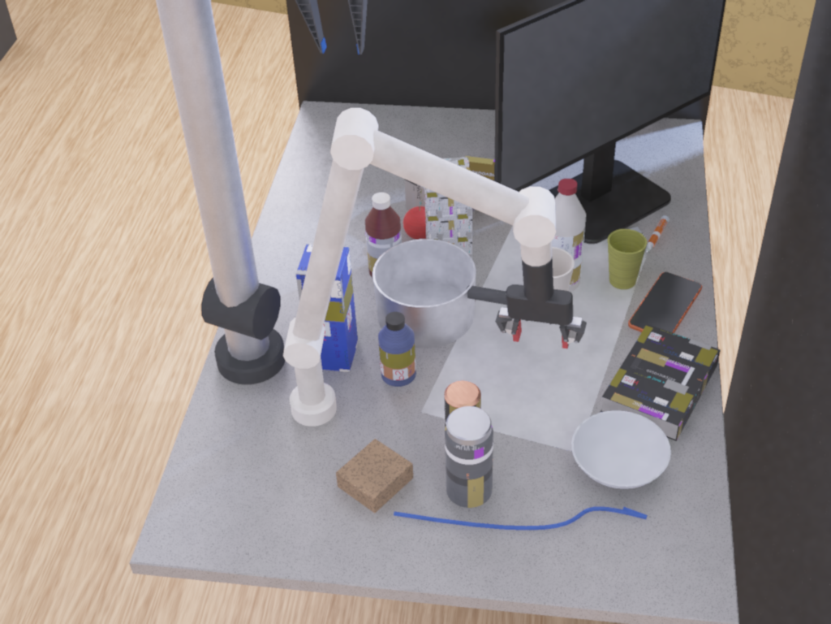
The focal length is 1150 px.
The depth of the bowl at x=621, y=449 is 6 ft.
Ranking the bottle at x=381, y=229 and the point at x=309, y=540 by depth, the farther comes out as the bottle at x=381, y=229.
The distance of the monitor at x=598, y=95 from the point at x=822, y=594 is about 3 ft.
A straight line from the phone at x=665, y=303 to the bowl at x=621, y=449 would be 1 ft long.
From the lens, the point at x=473, y=556 is about 5 ft away.
The monitor at x=598, y=95 appears at a camera distance of 6 ft.
Between the point at x=157, y=97 and the phone at x=665, y=303, the nearer to the camera turns out to be the phone at x=665, y=303.
